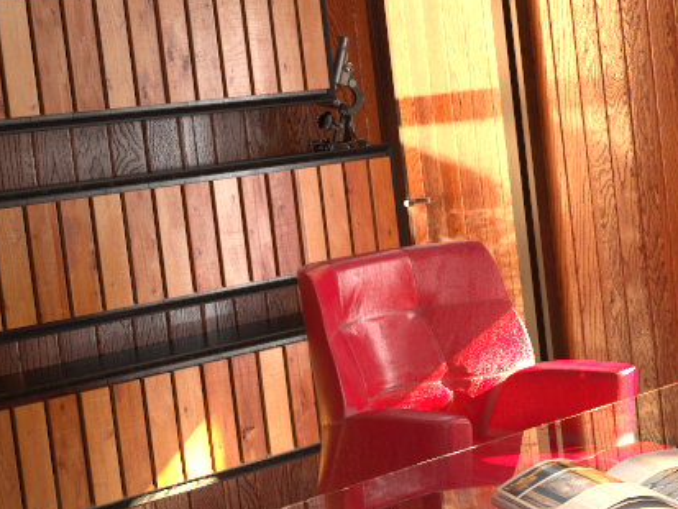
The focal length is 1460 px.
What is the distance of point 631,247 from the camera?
201 inches

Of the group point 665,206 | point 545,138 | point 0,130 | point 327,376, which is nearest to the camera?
point 327,376

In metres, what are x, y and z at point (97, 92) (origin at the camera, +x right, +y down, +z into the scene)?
(-0.65, -0.44, 3.99)

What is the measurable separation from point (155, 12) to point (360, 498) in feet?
6.52

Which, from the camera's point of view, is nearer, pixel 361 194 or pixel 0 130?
pixel 0 130

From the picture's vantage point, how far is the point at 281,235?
14.3 feet

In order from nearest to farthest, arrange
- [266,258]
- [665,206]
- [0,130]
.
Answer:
[0,130] → [266,258] → [665,206]

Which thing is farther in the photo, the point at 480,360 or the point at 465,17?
the point at 465,17

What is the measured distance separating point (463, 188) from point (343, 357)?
234 centimetres

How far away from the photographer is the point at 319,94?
14.6 ft

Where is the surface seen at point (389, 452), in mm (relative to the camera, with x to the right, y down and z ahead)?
(111, 424, 3144)

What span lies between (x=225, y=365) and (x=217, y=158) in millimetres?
712

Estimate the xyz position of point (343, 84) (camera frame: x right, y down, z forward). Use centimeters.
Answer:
(2, -54, 461)

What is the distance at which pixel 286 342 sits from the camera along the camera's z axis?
4392 mm

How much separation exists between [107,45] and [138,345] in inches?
37.0

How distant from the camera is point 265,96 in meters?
4.34

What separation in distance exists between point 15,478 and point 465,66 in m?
2.49

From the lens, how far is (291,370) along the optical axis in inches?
172

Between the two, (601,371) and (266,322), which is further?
(266,322)

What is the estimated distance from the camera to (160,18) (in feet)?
13.5

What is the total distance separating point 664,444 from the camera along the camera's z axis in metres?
2.66

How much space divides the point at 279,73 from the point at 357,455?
1484mm

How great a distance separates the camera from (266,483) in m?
4.70
